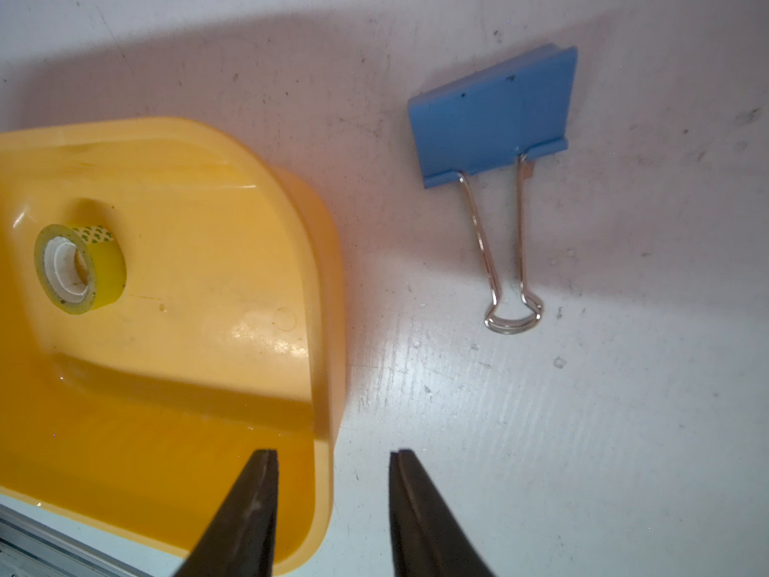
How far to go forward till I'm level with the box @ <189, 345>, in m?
0.097
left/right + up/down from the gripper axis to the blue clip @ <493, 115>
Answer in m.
0.050 right, then 0.085 up
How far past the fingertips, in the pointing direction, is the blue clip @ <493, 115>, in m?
0.062
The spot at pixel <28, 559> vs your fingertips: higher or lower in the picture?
lower
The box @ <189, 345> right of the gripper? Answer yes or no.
no
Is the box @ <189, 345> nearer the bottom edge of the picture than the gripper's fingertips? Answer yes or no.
no
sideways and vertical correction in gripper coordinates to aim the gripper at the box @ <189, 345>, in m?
0.093 left, then 0.031 down
